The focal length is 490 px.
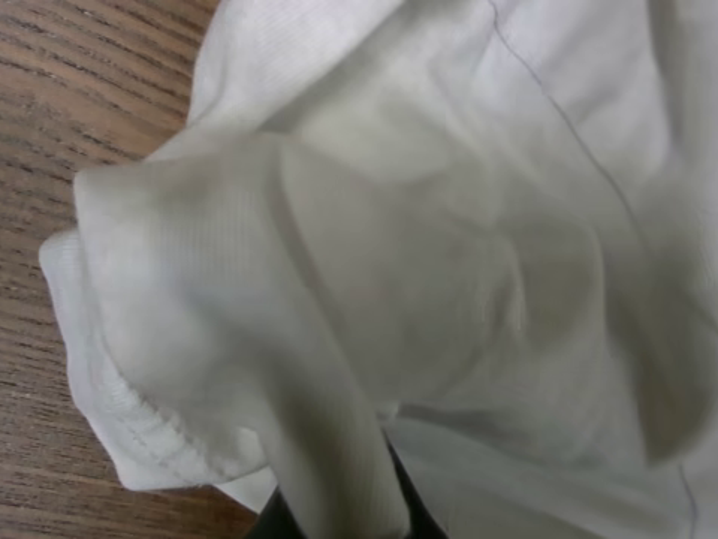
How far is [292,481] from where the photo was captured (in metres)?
0.069

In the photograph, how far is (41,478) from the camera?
0.313ft

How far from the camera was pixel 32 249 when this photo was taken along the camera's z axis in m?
0.089

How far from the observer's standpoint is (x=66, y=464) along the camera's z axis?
0.096 meters

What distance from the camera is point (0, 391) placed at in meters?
0.093
